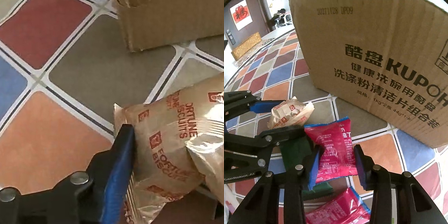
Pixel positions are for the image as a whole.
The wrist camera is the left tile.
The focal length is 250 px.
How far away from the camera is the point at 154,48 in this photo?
16.2cm

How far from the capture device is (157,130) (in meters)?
0.101

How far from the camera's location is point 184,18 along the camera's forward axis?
0.132 metres

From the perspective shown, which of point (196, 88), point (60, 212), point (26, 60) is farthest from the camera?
point (26, 60)

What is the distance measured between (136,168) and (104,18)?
0.119 metres

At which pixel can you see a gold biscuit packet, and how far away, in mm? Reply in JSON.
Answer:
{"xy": [190, 145], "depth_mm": 87}

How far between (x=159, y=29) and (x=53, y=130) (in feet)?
0.287

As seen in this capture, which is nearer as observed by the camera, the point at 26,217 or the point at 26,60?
the point at 26,217

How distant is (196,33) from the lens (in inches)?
5.79

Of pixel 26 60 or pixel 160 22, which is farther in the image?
pixel 26 60

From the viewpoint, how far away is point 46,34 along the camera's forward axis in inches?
7.25

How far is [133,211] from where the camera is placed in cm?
11.4

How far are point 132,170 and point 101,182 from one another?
0.025 metres

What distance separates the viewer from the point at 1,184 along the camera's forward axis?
146 mm

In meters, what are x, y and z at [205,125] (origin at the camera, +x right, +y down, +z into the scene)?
(0.034, 0.005, 0.090)

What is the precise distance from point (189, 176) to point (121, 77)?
0.083 metres

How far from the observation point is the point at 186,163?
91mm

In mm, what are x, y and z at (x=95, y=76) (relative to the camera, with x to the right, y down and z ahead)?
(-11, -22, 162)
